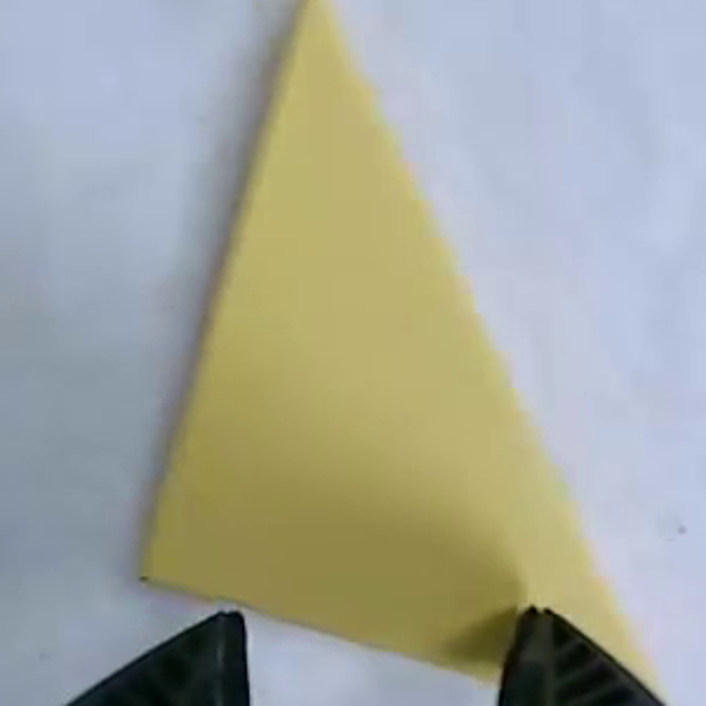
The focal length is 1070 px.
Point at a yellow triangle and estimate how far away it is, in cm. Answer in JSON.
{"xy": [361, 490], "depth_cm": 14.6}
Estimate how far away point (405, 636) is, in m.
0.15
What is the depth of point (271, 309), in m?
0.14
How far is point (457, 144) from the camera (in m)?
0.13
